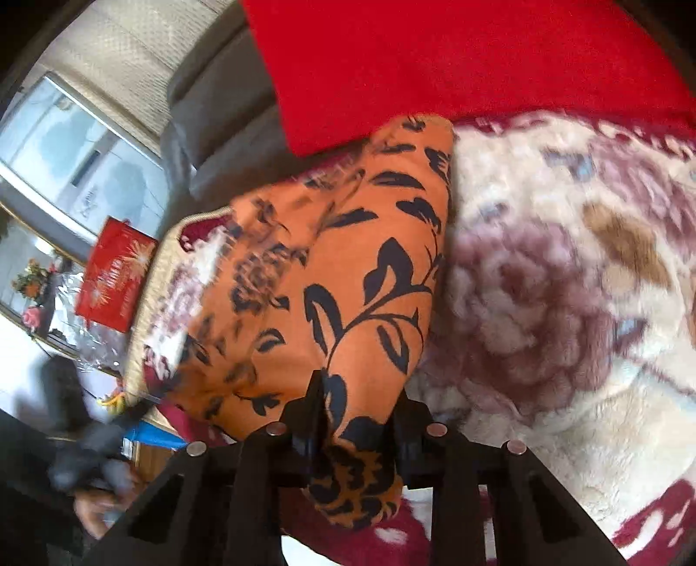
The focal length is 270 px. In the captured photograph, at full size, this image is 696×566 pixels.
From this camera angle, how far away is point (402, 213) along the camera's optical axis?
0.112 meters

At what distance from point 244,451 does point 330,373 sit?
1.64 inches

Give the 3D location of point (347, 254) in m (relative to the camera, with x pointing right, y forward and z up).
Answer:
(-0.003, 0.109, 0.018)

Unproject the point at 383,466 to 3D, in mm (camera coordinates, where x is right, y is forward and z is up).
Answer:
(11, 85, -62)

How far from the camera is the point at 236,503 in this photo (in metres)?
0.045

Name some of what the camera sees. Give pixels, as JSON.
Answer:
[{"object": "red box", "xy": [115, 274]}]

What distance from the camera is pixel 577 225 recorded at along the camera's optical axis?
4.40 inches

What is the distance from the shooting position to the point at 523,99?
18.7cm

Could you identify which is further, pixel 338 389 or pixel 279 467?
pixel 338 389

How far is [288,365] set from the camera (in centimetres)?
13.4

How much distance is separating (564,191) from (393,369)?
0.162 m

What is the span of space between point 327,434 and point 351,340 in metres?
0.035

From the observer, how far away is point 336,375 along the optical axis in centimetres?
9.2

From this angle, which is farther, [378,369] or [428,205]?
[428,205]

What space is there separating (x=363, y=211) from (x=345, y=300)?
44 mm

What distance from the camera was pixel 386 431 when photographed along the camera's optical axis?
3.43 inches

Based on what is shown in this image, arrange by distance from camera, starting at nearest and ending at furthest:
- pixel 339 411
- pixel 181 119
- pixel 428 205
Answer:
pixel 339 411
pixel 428 205
pixel 181 119

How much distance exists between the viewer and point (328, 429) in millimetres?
86
